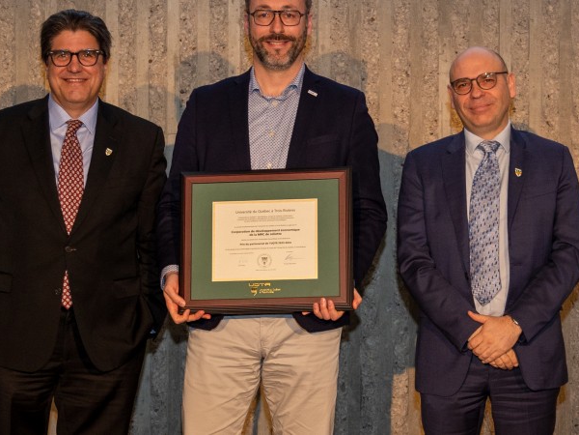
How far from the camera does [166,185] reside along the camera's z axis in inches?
106

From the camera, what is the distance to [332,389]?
2.59 m

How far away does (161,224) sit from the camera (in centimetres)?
263

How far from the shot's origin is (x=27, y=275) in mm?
2568

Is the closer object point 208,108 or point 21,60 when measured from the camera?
point 208,108

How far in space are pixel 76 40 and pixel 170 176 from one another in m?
0.58

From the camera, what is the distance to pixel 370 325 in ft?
12.0

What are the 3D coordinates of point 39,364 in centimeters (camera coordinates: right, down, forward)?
(-81, 48, 253)

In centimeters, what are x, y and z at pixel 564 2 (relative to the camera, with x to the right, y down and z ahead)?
(127, -99, 367)

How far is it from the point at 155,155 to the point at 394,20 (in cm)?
145

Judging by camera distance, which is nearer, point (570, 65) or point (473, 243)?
point (473, 243)

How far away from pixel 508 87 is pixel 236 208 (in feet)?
3.47

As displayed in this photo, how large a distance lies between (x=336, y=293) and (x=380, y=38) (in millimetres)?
1658

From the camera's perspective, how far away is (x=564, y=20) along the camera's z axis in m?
3.67

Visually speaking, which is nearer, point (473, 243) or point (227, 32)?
point (473, 243)

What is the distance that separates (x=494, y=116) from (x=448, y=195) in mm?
310

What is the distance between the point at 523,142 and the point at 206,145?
1.08 meters

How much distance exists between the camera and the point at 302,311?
2.41 meters

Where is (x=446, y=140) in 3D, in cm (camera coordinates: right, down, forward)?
(55, -27, 278)

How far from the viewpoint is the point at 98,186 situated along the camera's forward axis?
261 cm

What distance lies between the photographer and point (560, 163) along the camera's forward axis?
2.66 metres
